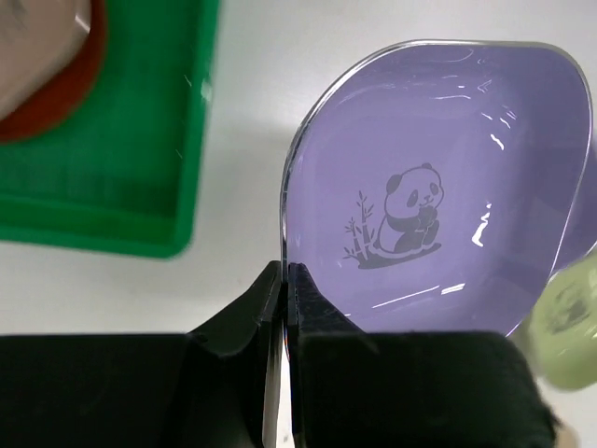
> Give me the depth of the point at <42, 72>.
23.6 centimetres
> Checking: how far is the point at <12, 330> from my camera right now?
29.2 centimetres
> distance camera the point at <524, 329>
37.8 centimetres
> Can you tell me which is farther away, the point at <54, 315> or the point at <466, 80>?
The point at <54, 315>
> Quick one: depth of the point at <118, 14>?
25.5 centimetres
> the point at <314, 35> further than 10 centimetres from cam
True or false?
True
